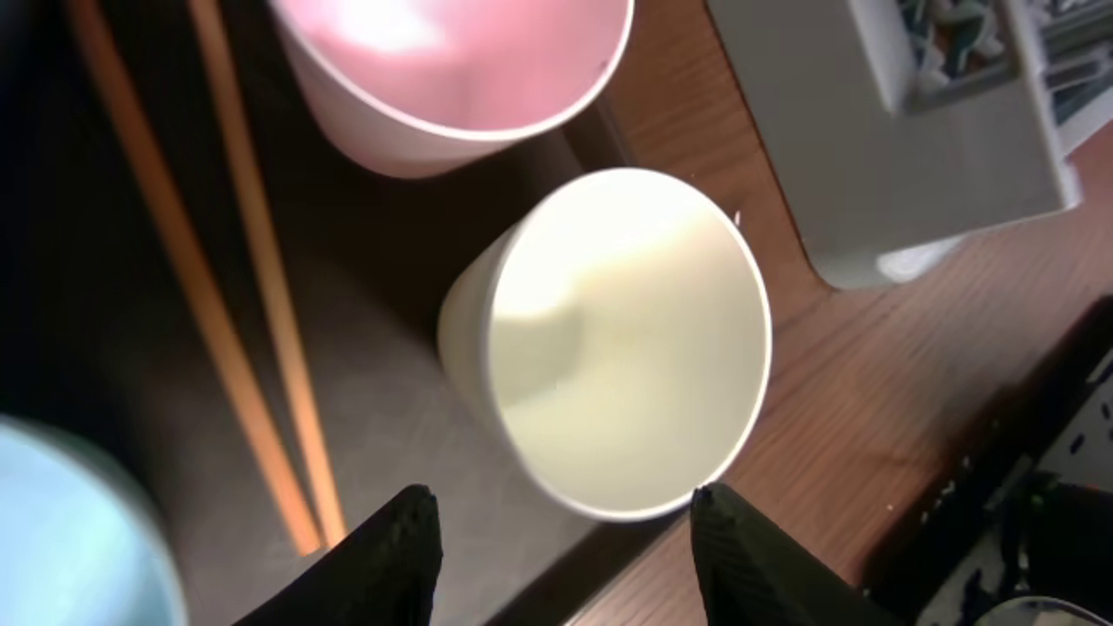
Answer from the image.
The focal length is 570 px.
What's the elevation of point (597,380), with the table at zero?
About 23 millimetres

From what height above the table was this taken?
About 192 millimetres

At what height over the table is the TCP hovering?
About 105 millimetres

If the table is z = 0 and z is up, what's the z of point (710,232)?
About 80 millimetres

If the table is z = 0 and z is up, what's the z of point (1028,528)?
About 32 millimetres

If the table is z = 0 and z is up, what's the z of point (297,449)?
About 0 millimetres

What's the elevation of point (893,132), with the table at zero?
About 56 millimetres

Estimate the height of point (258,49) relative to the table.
About 0 millimetres

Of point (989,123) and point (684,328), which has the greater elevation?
Point (989,123)

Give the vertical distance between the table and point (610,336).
About 25 millimetres

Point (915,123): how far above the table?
About 64 millimetres

